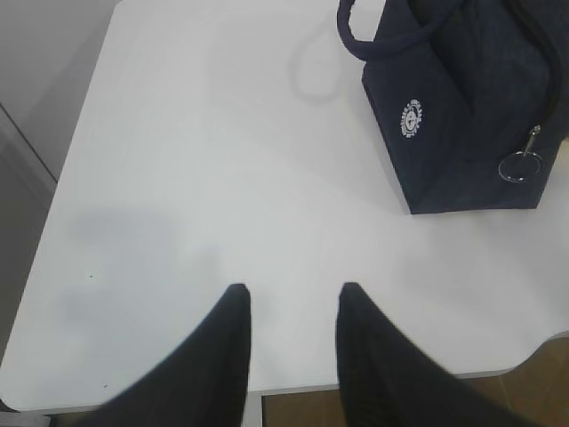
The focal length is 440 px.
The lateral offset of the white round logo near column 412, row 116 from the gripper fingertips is 0.110 m right.
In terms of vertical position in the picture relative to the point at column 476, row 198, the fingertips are further down.
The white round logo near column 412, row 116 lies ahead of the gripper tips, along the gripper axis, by 0.294 m.
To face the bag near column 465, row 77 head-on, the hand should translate 0.127 m right and 0.040 m up.
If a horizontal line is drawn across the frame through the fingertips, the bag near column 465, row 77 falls above it.
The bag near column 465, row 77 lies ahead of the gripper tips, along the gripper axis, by 0.229 m.
